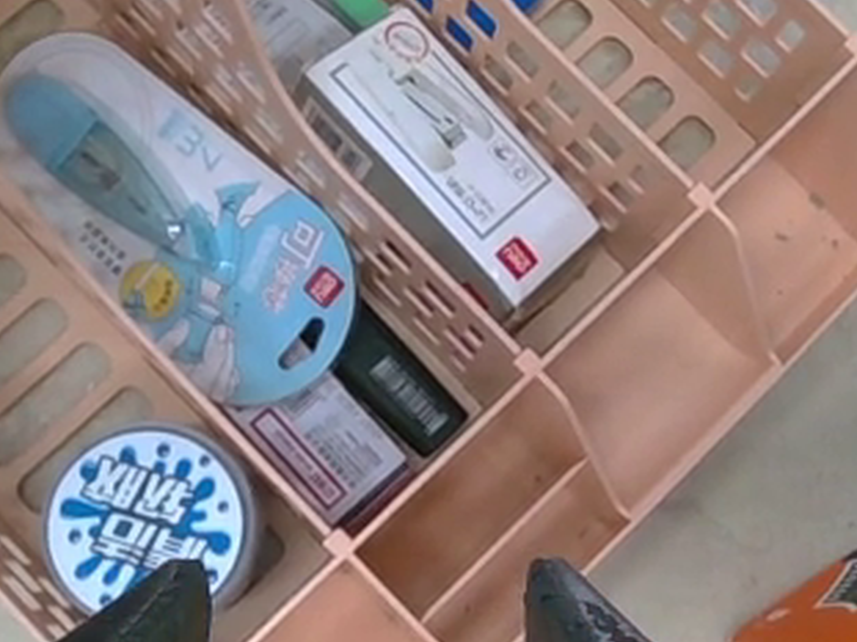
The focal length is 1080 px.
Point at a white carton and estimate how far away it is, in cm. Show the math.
Position in the image: (456, 161)
Edges: (343, 43), (550, 276)
Span in the image = sqrt((550 - 343)^2 + (276 - 43)^2) = 312 px
Real span ≈ 11.0 cm
Depth = focal length * real span / span in the image = 1080 * 11.0 / 312 = 38.1 cm
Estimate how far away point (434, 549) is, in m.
0.394
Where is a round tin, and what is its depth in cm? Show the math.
Position in the image: (152, 513)
Edges: (41, 522), (256, 513)
Span in the image = sqrt((256 - 41)^2 + (522 - 513)^2) = 215 px
Real span ≈ 6.5 cm
Depth = focal length * real span / span in the image = 1080 * 6.5 / 215 = 32.7 cm
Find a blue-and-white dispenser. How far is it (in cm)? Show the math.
Position in the image: (174, 205)
Edges: (17, 53), (331, 367)
Span in the image = sqrt((331 - 17)^2 + (367 - 53)^2) = 444 px
Real span ≈ 16.9 cm
Depth = focal length * real span / span in the image = 1080 * 16.9 / 444 = 41.1 cm
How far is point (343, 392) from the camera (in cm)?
39.5
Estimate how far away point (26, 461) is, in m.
0.395
